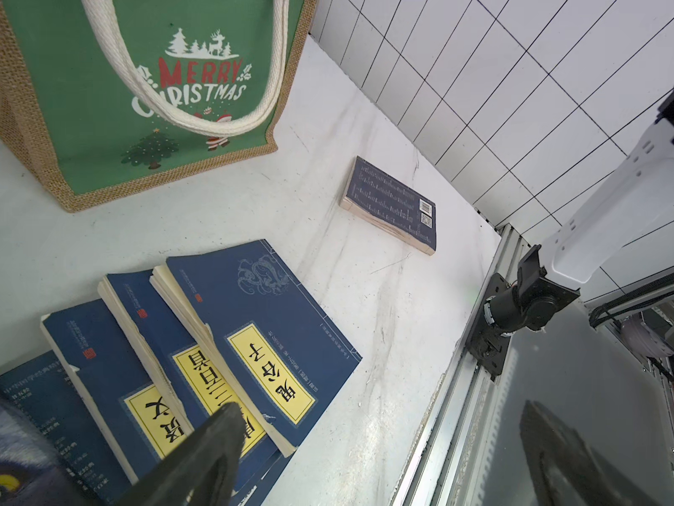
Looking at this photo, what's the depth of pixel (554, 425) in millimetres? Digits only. 71
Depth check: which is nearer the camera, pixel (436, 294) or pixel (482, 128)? pixel (436, 294)
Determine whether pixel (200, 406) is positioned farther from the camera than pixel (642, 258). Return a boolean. false
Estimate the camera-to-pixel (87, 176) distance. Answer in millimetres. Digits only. 305
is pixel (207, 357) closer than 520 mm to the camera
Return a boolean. true
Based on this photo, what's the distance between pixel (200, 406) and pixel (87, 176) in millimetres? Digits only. 231
